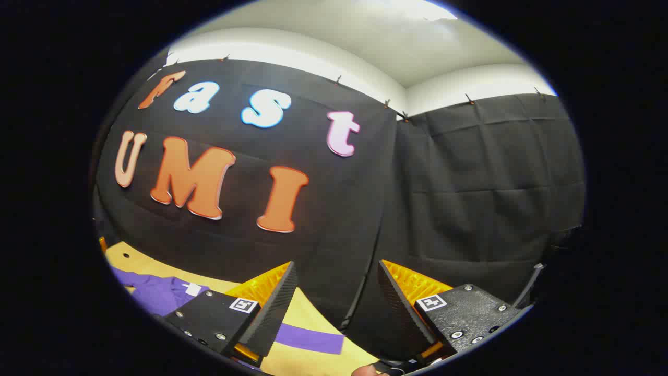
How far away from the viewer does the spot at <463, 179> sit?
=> 597 millimeters
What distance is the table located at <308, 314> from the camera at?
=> 509 millimeters
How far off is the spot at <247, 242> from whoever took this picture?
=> 608 millimeters
